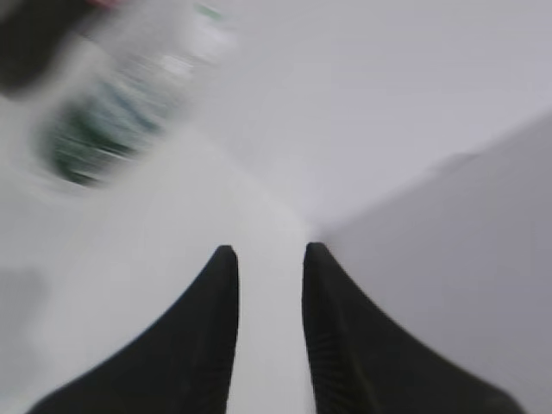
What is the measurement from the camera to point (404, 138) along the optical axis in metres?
0.455

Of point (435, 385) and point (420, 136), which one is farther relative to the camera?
point (420, 136)

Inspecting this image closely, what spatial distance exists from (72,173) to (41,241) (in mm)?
56

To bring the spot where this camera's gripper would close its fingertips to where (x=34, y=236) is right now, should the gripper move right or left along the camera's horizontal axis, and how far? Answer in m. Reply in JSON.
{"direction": "left", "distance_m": 0.144}

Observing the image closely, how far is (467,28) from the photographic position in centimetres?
37.5

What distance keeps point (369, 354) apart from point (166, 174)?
12.91 inches

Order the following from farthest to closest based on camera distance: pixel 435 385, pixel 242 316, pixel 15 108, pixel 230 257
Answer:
pixel 242 316, pixel 15 108, pixel 230 257, pixel 435 385

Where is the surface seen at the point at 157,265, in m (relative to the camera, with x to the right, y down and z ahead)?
(-0.092, 0.056, 0.324)

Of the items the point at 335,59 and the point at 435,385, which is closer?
the point at 435,385

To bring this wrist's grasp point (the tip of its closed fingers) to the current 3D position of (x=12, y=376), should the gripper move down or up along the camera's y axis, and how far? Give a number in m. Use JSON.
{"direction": "down", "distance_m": 0.069}

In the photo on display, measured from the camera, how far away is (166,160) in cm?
38.2

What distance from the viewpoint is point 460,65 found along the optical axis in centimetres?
39.6

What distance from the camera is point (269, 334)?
0.406m

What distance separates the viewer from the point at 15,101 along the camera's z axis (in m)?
0.281

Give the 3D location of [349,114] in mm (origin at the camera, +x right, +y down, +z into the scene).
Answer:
(75, -81, 442)

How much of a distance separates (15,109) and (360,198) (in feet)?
1.204

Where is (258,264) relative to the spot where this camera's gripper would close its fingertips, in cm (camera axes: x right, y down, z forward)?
(-1.9, 5.0, 31.4)

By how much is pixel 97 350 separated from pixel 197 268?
11.1cm

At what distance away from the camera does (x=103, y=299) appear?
276 mm

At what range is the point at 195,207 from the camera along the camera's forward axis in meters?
0.387

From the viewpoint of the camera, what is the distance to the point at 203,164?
426 mm

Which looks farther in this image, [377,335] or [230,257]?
[230,257]

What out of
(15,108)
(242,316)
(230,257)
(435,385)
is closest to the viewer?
(435,385)

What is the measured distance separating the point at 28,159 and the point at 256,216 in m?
0.244

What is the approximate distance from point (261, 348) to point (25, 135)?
0.259 metres

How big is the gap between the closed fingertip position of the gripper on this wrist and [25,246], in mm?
194

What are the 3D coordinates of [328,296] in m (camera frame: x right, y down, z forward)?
(0.011, 0.022, 0.090)
